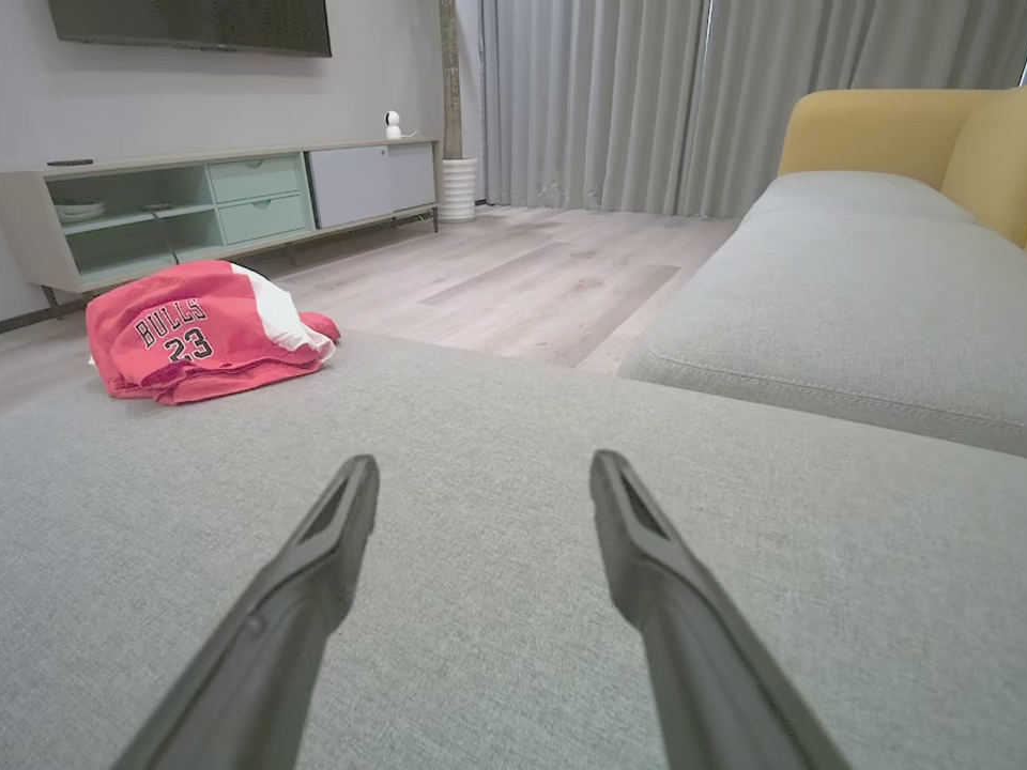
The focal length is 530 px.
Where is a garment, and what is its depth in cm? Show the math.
Pixel: (198, 329)
Edge pixels: (92, 354), (296, 309)
Size in the image = sqrt((296 - 92)**2 + (354 - 309)**2) = 209 px
Physical size ~ 18.7 cm
Depth = focal length * physical size / size in the image = 530 * 18.7 / 209 = 47.4 cm
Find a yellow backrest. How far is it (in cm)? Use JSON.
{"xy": [1015, 132], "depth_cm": 129.2}
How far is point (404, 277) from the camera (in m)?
2.277
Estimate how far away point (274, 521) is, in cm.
28.0
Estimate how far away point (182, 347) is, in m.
0.460
